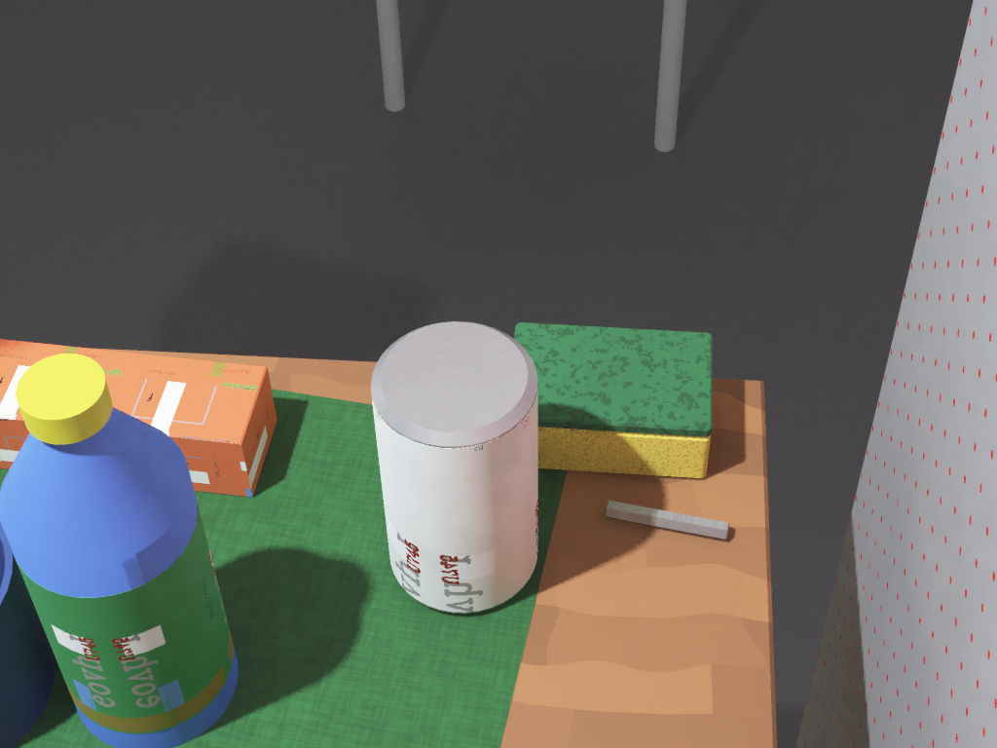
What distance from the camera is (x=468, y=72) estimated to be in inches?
91.56

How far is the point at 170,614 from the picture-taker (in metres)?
0.612

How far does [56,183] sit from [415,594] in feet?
5.283

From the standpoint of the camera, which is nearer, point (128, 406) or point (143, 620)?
point (143, 620)

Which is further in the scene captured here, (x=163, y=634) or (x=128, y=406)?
(x=128, y=406)

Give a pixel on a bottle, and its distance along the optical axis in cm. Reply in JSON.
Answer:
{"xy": [116, 561], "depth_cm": 57.5}

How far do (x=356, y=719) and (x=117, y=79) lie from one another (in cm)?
180.8

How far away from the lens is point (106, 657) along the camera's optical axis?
0.618 metres

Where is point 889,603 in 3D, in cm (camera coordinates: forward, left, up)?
(76.3, -18.2, -10.7)

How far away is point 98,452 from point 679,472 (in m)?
0.294

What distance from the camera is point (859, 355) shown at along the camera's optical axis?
6.403ft

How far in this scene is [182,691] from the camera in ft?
2.128

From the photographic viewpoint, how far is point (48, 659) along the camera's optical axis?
0.686 meters

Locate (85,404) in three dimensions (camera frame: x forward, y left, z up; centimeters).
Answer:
(54.8, 13.9, -1.0)

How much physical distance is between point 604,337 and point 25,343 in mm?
273

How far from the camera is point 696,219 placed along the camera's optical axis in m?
2.114

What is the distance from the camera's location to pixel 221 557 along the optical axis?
73.6 centimetres

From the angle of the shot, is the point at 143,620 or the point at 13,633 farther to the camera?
the point at 13,633
